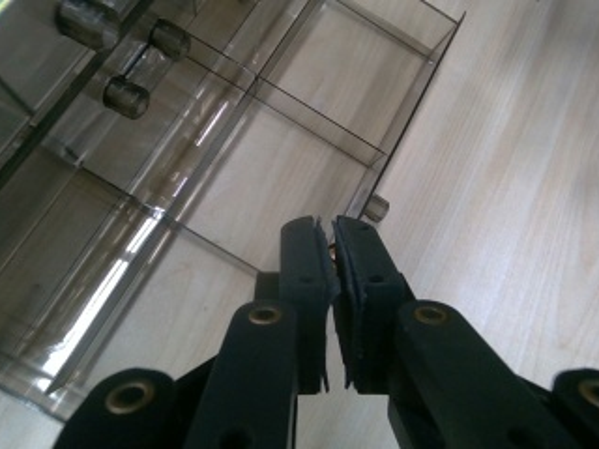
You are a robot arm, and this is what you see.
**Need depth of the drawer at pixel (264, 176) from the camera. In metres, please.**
0.183

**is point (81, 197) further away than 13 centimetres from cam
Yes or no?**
yes

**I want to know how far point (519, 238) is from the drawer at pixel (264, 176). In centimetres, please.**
12.7

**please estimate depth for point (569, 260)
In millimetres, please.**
203

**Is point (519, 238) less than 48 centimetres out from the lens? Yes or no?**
yes

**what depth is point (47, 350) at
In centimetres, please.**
15.1

